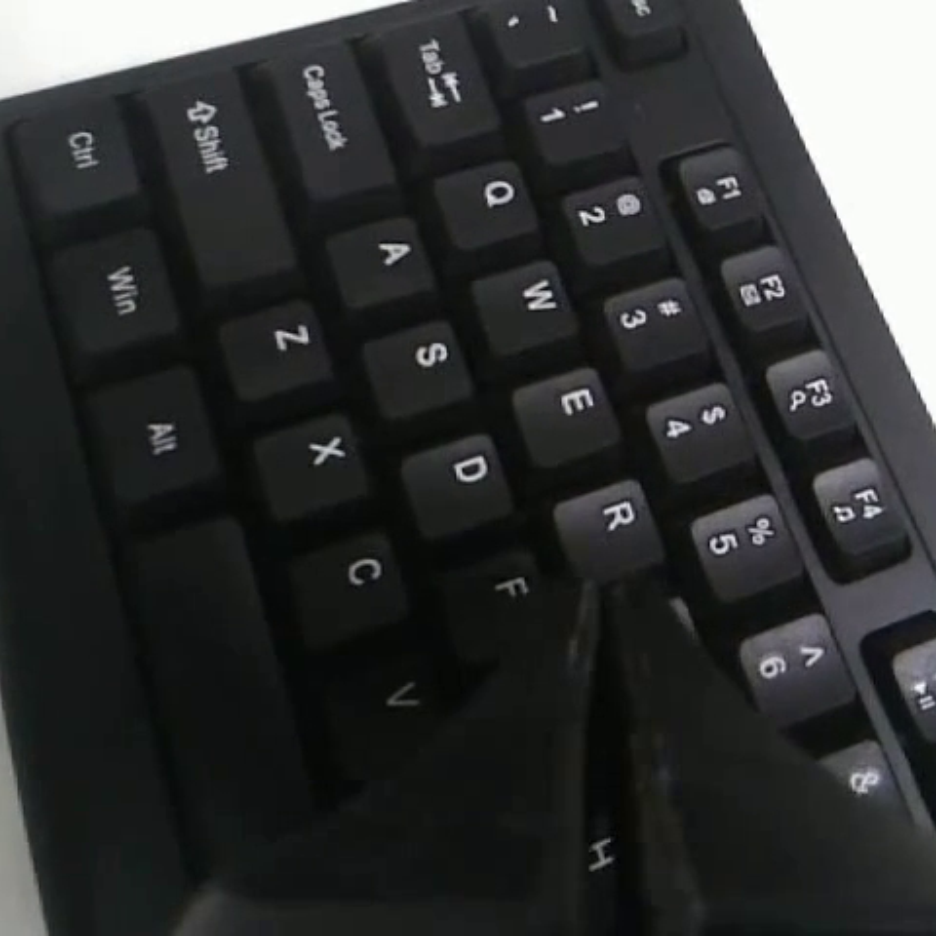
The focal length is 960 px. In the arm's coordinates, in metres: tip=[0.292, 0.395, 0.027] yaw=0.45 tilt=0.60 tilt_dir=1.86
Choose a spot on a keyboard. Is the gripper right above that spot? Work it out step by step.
Keyboard: pixel (400, 316)
Going straight down, the gripper lands at: (581, 692)
Error right in the image ≈ -0.028 m
Error up in the image ≈ 0.056 m
Image right, in the arm's axes = (cos(yaw), sin(yaw)) = (cos(0.45), sin(0.45)) = (0.900, 0.435)
Image up, in the arm's axes = (-sin(yaw), cos(yaw)) = (-0.435, 0.900)
Move = error right × image right + error up × image up = -0.028 × (0.900, 0.435) + 0.056 × (-0.435, 0.900) = (-0.050, 0.038) m
Target = tip + move = (0.292, 0.395) + (-0.050, 0.038) = (0.242, 0.433) m
Distance to move = √((-0.050)² + 0.038²) = 0.063 m
Lined up (within 0.02 m)? 0.063 ≥ 0.02, so no
